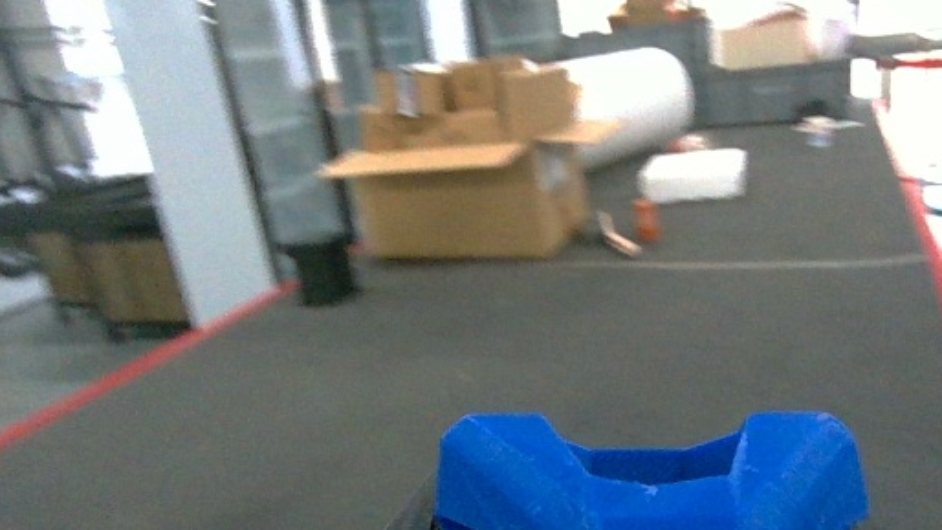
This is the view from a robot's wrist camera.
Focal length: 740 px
- breadth of the cardboard box @ x=534, y=96 (meters): 0.13
- the cardboard box @ x=534, y=96 camera distance (meters): 1.50
